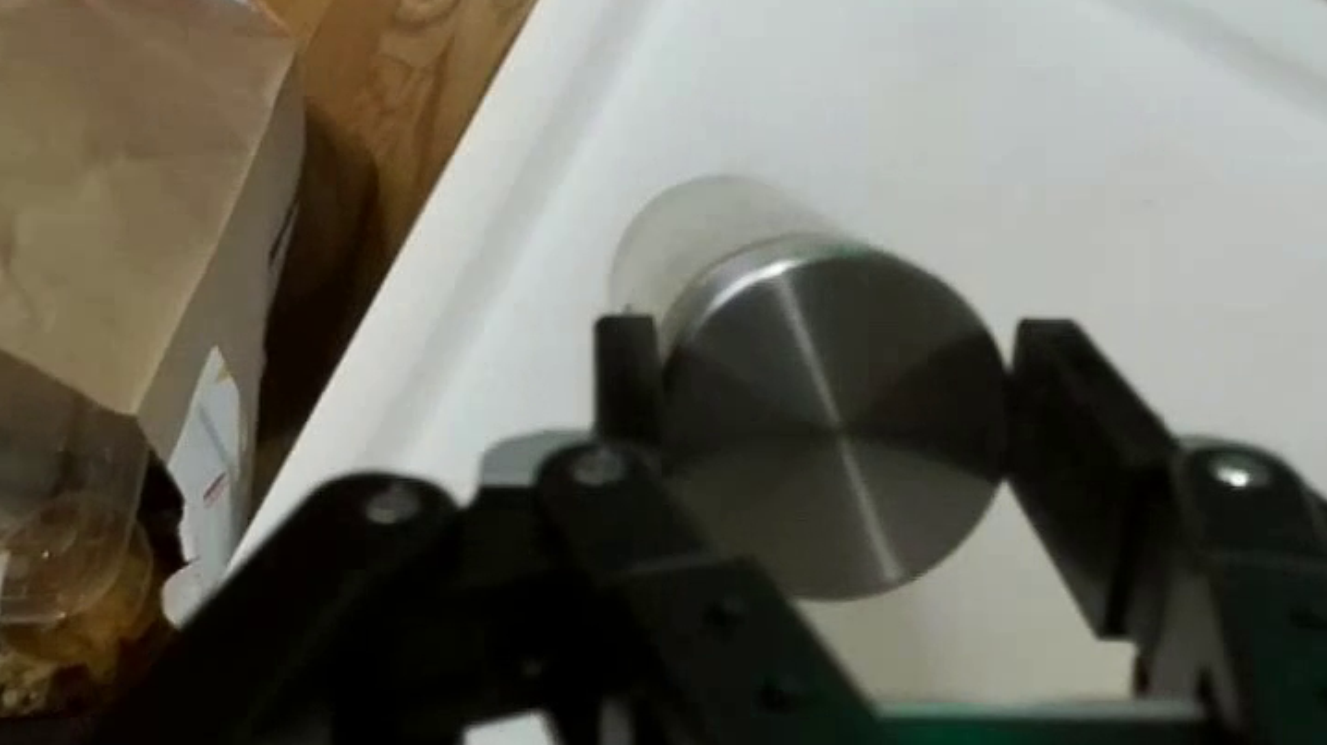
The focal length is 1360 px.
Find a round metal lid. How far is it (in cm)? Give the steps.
Location: (843, 427)
Endpoints: (706, 273), (956, 548)
Size in pixels = √((956 - 706)² + (548 - 273)²) = 372 px
Actual size ≈ 4.6 cm
Distance from the camera = focal length · actual size / size in pixels = 1360 · 4.6 / 372 = 16.8 cm
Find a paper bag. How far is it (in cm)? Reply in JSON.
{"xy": [0, 150], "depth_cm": 43.6}
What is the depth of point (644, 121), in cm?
26.2
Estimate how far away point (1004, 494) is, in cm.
25.7
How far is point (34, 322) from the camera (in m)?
0.388
